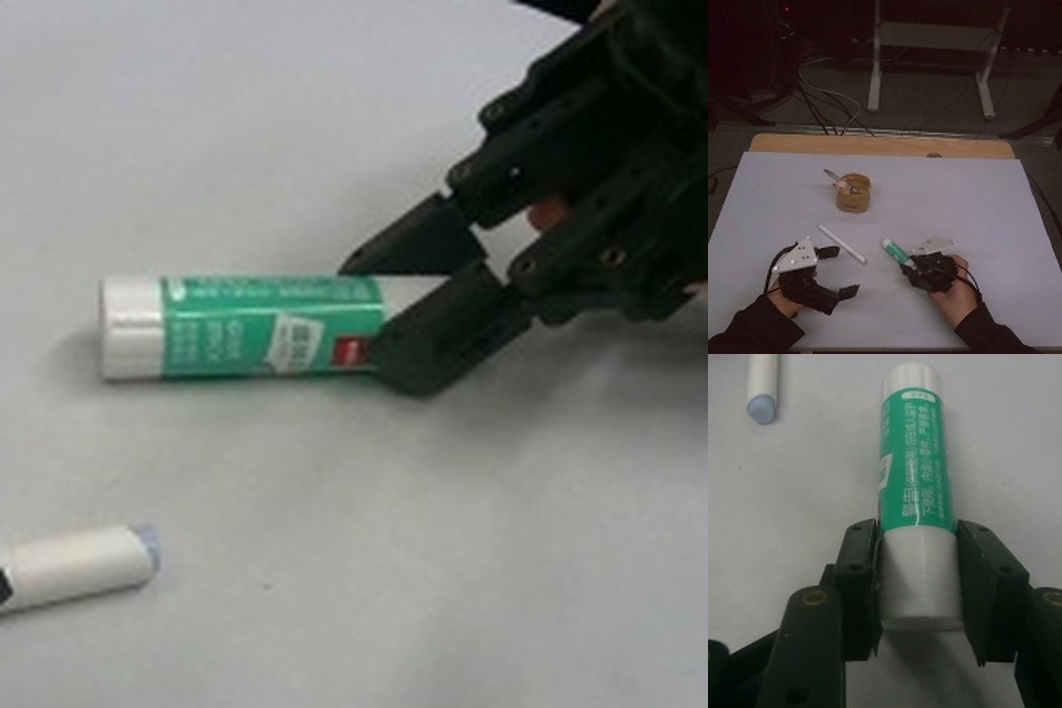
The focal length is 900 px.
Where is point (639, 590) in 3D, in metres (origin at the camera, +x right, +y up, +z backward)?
(0.067, -0.056, -0.210)

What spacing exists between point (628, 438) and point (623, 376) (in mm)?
28

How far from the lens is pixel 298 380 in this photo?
24.2 cm

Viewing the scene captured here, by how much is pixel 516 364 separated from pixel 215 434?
96 millimetres

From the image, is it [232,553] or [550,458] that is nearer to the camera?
[232,553]

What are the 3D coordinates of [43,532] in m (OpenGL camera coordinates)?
(-0.066, -0.038, -0.189)

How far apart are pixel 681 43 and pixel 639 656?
0.136 m

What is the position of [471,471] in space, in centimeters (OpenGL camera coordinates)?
(3.0, -3.0, -23.0)

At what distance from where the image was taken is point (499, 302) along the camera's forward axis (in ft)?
0.751

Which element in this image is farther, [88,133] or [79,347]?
[88,133]

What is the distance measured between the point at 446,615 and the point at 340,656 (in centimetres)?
2.7

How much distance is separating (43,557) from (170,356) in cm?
6.3

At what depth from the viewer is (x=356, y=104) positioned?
15.01 inches

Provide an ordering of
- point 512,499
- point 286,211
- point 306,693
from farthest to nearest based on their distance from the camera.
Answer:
point 286,211 → point 512,499 → point 306,693

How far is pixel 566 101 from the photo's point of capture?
0.817 ft

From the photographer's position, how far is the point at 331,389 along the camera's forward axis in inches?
9.56

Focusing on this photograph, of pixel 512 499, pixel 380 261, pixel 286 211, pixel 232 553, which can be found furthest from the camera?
pixel 286 211

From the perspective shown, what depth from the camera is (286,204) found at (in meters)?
0.311

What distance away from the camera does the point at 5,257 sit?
25.8 centimetres

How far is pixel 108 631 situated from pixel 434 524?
0.079 metres

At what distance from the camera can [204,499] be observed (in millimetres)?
205

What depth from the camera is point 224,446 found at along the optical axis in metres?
0.219

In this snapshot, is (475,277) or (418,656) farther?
(475,277)
